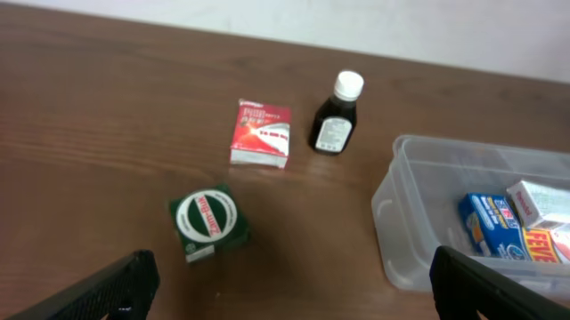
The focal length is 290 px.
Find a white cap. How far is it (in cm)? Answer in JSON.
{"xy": [349, 84], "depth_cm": 31.7}
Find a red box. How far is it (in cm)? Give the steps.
Position in the image: (260, 143)
Opposite edges: (234, 131), (289, 136)
Size in the image = sqrt((289 - 234)^2 + (136 - 131)^2) = 55 px
Real size ≈ 6.7 cm
Distance = focal length * real size / size in the image = 290 * 6.7 / 55 = 35.3 cm
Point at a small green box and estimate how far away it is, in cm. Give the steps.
Position in the image: (208, 219)
Opposite edges: (177, 232), (239, 210)
Size in the image = sqrt((239 - 177)^2 + (232 - 210)^2) = 66 px
Real size ≈ 6.0 cm
Distance = focal length * real size / size in the image = 290 * 6.0 / 66 = 26.4 cm
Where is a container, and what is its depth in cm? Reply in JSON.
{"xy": [442, 168], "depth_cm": 30.6}
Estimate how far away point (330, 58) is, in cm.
56.0
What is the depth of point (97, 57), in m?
0.447
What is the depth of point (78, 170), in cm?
31.6
